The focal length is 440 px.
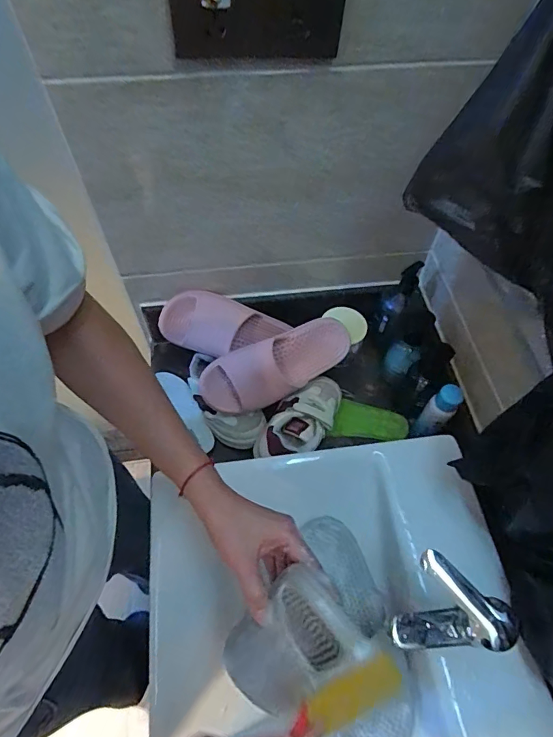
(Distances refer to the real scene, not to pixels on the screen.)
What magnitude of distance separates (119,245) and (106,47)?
9.69 inches

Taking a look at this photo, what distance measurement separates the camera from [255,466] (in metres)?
0.618

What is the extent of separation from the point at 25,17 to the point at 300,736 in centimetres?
62.1

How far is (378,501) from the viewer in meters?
0.582

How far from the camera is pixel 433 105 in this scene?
19.39 inches

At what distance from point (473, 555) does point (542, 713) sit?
15.2 centimetres

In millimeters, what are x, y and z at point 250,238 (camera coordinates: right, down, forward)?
(-39, -196, 666)

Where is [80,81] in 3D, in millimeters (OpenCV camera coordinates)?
(-197, -289, 445)

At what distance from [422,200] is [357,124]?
0.471 feet

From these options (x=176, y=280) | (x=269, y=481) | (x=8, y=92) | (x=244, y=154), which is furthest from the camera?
(x=176, y=280)

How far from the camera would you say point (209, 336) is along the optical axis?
2.364ft

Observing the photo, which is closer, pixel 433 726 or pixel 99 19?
pixel 99 19

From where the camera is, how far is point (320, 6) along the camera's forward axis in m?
0.393

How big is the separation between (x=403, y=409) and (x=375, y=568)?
27.8cm

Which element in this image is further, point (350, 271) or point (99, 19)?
point (350, 271)

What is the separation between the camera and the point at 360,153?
54.6cm

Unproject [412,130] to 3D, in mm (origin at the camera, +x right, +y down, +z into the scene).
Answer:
(160, -280, 519)

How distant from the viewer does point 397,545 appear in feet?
1.824

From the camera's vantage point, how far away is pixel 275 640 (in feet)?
1.256

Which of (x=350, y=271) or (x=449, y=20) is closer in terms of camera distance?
(x=449, y=20)

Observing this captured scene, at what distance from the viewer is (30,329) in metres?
0.270

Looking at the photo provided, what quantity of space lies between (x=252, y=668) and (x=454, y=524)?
299 mm

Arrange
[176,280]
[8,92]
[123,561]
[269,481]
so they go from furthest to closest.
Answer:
[123,561] → [176,280] → [269,481] → [8,92]
